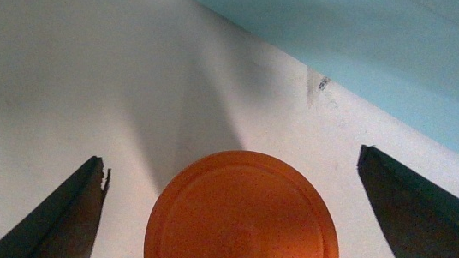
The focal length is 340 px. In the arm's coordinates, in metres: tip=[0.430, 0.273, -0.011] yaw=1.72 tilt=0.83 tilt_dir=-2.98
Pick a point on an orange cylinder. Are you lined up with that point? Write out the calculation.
Orange cylinder: pixel (241, 220)
Going straight down, the gripper lands at: (216, 159)
Gap right in the picture ≈ 0.006 m
Gap up in the picture ≈ -0.015 m
Picture right, in the arm's axes = (cos(yaw), sin(yaw)) = (cos(1.72), sin(1.72)) = (-0.149, 0.989)
Picture up, in the arm's axes = (-sin(yaw), cos(yaw)) = (-0.989, -0.149)
Move = gap right * picture right + gap up * picture up = 0.006 * (-0.149, 0.989) + (-0.015) * (-0.989, -0.149) = (0.014, 0.008) m
Goal = tip + move = (0.430, 0.273) + (0.014, 0.008) = (0.444, 0.281) m
Distance to move = sqrt(0.014^2 + 0.008^2) = 0.016 m
Lined up (within 0.02 m)? 0.016 < 0.02, so yes
